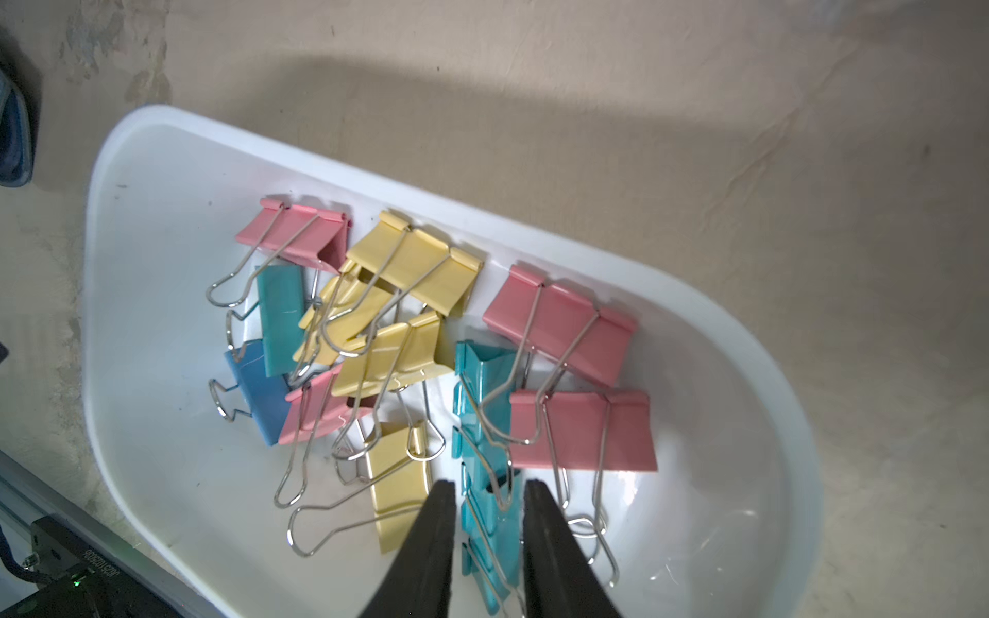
Q1. What is the direct line distance between the pink clip at pixel 317,250 and the teal clip at pixel 279,279? Round it.
A1. 0.03 m

Q2. Before I go further, how long is the teal clip at pixel 279,279? Round it.
A2. 0.05 m

Q3. Find the distance between the teal clip at pixel 279,279 and the camera. Round it.
A3. 0.17 m

Q4. What's the range from the camera to the pink clip at pixel 317,250? Round it.
A4. 0.16 m

